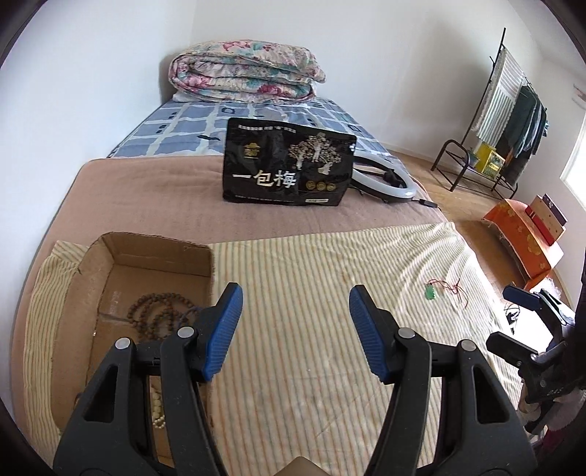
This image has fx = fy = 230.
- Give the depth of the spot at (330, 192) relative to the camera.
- 43 centimeters
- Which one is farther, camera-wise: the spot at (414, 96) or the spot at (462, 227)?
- the spot at (414, 96)
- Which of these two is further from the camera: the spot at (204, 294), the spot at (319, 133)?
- the spot at (319, 133)
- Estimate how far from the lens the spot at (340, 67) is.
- 126 centimeters
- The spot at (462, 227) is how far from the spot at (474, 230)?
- 15 centimeters
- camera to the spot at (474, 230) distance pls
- 123 centimeters
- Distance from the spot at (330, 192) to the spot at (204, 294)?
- 29 centimeters
